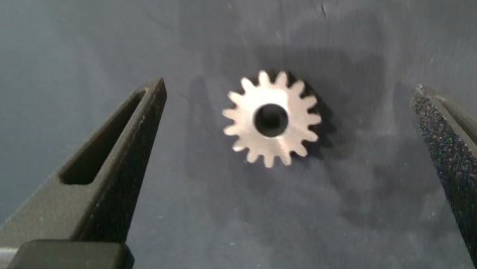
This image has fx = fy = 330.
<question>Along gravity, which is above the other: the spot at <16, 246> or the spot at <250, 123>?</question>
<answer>The spot at <16, 246></answer>
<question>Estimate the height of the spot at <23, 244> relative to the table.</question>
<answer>0.111m</answer>
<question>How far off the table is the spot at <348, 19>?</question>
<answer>0.000m</answer>
